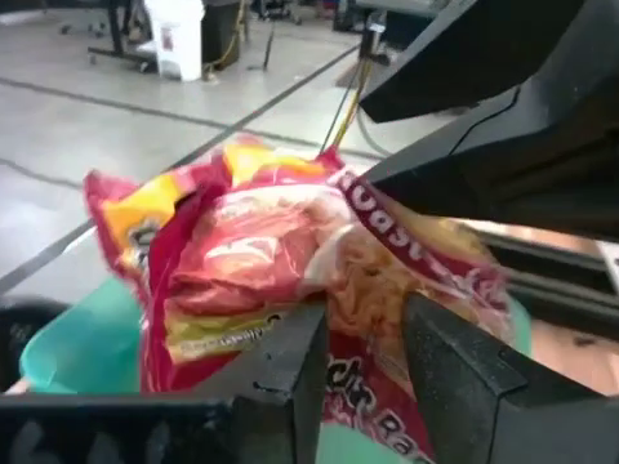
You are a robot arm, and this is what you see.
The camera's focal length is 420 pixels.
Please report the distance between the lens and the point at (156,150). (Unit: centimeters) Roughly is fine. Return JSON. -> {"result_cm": 239}
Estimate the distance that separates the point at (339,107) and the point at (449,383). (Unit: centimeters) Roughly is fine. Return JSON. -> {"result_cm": 334}
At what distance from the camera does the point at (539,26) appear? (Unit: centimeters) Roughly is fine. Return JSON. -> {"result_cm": 12}
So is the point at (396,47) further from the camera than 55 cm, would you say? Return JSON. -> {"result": true}
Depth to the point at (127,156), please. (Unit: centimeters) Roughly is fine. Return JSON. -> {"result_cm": 230}
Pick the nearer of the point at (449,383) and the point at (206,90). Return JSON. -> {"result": "point at (449,383)"}
